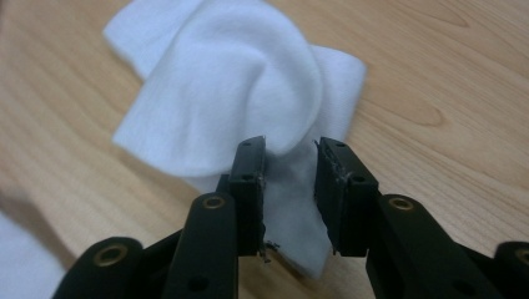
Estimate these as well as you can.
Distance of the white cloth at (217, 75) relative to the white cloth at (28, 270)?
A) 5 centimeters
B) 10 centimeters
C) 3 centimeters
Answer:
B
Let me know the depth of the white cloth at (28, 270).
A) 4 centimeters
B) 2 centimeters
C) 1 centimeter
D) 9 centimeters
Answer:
D
